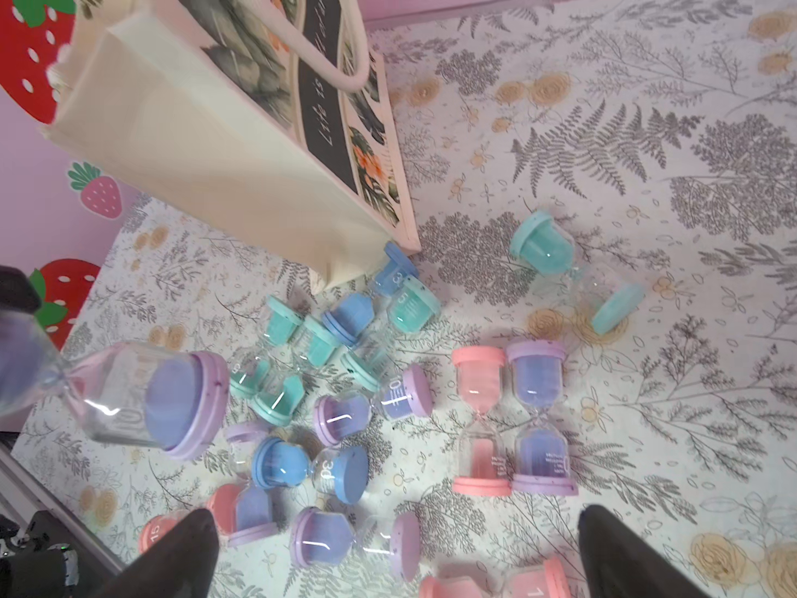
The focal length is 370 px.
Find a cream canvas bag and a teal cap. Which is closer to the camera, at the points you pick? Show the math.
Cream canvas bag: pixel (224, 101), depth ≈ 22.8 cm
Teal cap: pixel (618, 306), depth ≈ 26.3 cm
Compare the depths: 22.8 < 26.3
Closer to the camera: cream canvas bag
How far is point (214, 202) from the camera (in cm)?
27.5
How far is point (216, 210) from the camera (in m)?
0.278
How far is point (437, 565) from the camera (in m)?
0.296
